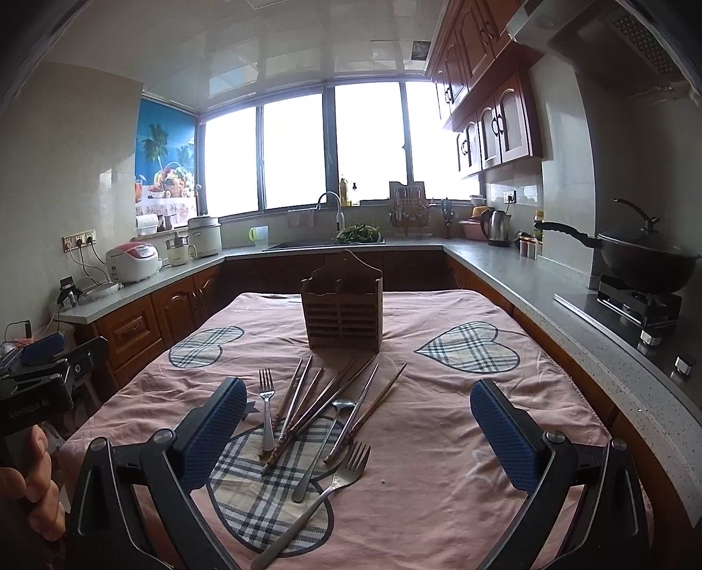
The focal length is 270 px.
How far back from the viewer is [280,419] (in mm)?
333

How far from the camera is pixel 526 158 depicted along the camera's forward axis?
0.860 meters

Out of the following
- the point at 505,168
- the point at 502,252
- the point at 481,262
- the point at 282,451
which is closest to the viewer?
the point at 282,451

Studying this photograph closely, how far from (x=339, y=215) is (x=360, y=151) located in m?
0.683

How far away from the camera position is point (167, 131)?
1564 mm

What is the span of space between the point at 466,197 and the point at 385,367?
6.812ft

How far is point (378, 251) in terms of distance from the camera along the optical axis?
155.5 cm

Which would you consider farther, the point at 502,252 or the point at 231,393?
the point at 502,252

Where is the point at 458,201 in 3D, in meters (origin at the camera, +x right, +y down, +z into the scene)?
(0.823, -0.800, 1.973)

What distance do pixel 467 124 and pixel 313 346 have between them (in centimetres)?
179.8

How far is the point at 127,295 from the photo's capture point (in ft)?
2.869

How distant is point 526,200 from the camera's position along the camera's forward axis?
1.339 meters

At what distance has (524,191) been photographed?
135.0 cm

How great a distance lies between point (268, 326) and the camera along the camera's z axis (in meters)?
0.635

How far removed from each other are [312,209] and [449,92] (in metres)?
1.376

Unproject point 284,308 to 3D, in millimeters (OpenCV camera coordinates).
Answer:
(-205, 20, 756)

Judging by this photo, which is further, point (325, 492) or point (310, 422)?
point (310, 422)
